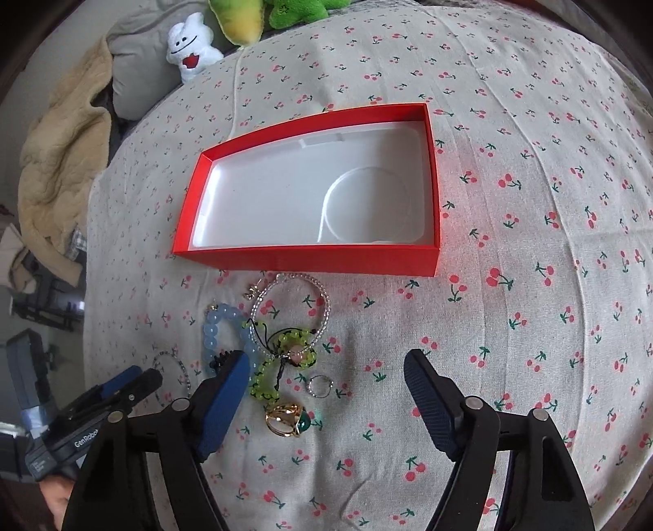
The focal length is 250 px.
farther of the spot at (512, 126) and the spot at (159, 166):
the spot at (159, 166)
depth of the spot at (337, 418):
14.5cm
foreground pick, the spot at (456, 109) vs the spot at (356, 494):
the spot at (356, 494)
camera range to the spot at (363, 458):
13.3cm
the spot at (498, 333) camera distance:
12.0cm
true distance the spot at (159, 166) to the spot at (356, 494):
46.9cm
